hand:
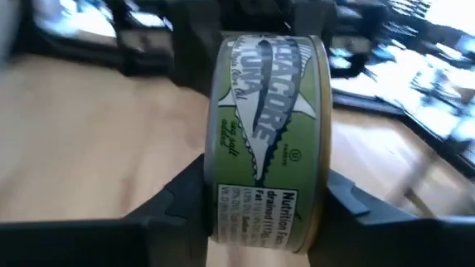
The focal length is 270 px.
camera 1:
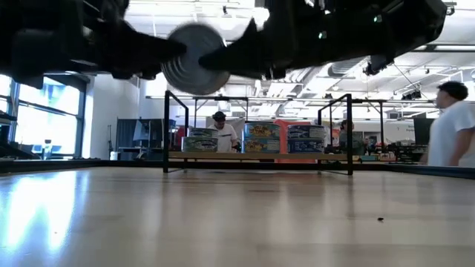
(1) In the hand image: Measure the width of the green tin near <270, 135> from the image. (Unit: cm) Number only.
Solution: 3.4
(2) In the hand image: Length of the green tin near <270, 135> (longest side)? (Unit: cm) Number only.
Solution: 6.9
